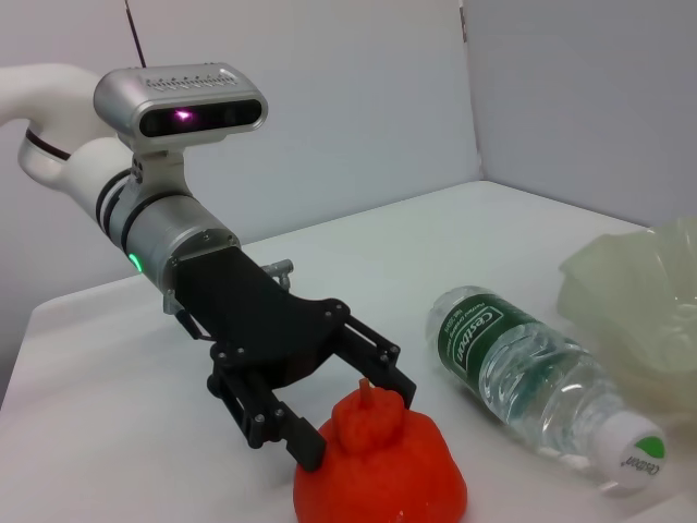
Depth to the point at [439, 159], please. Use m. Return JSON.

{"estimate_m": 0.900}

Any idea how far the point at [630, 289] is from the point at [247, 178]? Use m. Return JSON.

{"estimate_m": 0.493}

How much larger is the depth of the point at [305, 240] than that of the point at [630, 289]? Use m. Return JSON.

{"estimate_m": 0.344}

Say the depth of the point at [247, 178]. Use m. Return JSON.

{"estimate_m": 0.813}

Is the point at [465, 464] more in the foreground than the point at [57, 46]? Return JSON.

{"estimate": true}

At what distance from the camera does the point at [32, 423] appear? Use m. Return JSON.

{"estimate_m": 0.499}

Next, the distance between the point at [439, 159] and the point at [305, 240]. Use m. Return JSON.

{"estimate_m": 0.229}

